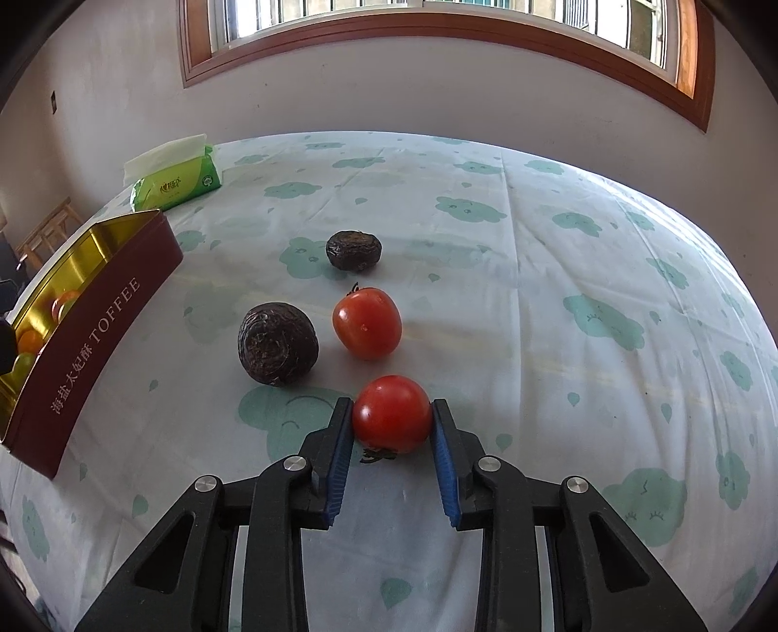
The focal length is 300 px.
[request] if the fingers only open to 4 centimeters, is the red tomato at x=393, y=411 too wide for them?
[reply] No.
[request] In the photo, is the dark wrinkled fruit at x=276, y=336 further right or further left than the red tomato at x=393, y=411?
[reply] left
